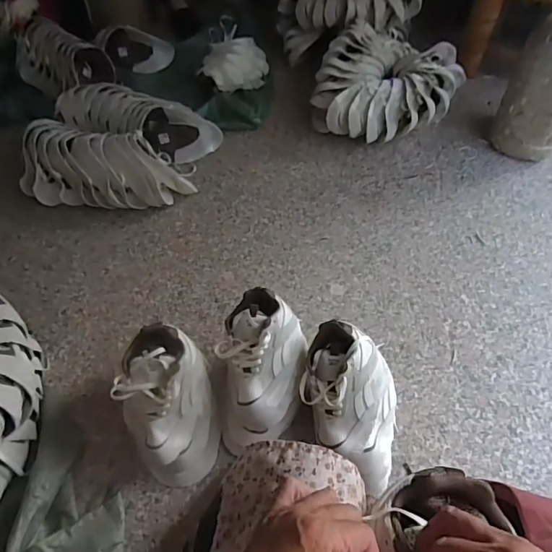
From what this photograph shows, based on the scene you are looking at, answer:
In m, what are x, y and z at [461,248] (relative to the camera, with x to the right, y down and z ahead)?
(0.459, -0.069, 1.114)

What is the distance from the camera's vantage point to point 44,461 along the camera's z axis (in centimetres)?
77.4

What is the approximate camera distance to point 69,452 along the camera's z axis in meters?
0.813

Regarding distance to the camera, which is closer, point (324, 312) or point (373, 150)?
point (324, 312)

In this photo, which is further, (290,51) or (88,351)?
(290,51)

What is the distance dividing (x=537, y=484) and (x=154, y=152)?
46.28 inches

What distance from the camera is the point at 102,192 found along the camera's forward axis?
1158 mm

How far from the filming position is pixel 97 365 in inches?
36.78

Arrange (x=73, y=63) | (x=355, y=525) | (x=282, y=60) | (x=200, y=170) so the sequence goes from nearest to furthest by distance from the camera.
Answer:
(x=355, y=525) → (x=200, y=170) → (x=73, y=63) → (x=282, y=60)

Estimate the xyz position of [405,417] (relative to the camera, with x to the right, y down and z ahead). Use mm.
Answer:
(248, 270, 861)

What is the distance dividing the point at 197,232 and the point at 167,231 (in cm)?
7.8

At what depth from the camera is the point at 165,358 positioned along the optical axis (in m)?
0.757

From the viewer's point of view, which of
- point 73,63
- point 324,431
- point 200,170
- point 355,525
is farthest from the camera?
point 73,63

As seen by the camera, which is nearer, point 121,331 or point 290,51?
point 121,331

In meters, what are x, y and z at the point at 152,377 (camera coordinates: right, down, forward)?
(-0.206, 0.169, 0.749)

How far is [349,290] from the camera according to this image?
1.040 meters

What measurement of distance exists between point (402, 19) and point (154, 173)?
107.2 cm

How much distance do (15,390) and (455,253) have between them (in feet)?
3.187

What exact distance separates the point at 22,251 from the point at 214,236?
480mm

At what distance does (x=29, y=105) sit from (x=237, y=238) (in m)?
0.900

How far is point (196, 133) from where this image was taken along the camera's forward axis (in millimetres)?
1286

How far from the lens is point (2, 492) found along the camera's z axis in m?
0.764

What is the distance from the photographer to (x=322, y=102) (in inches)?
54.91
